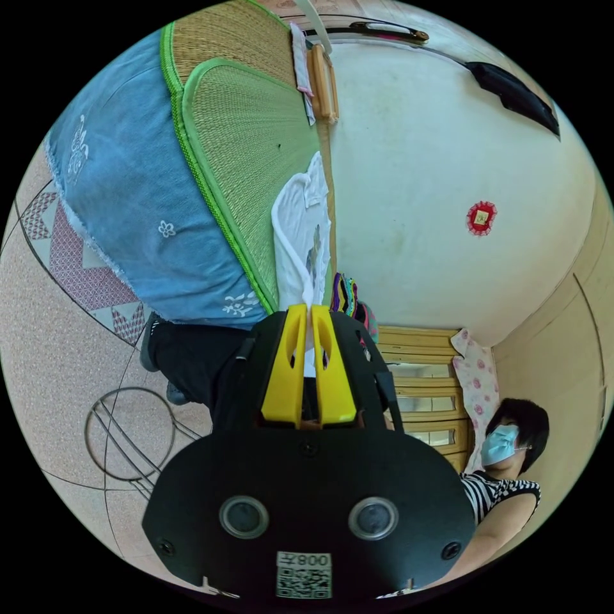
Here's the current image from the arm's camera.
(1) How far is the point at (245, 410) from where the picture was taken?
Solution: 0.061 m
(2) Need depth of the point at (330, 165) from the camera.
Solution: 0.762 m
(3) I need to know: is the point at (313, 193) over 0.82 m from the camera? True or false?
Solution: false
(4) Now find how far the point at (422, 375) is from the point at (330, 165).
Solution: 1.978 m
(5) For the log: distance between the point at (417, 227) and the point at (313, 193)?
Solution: 0.869 m
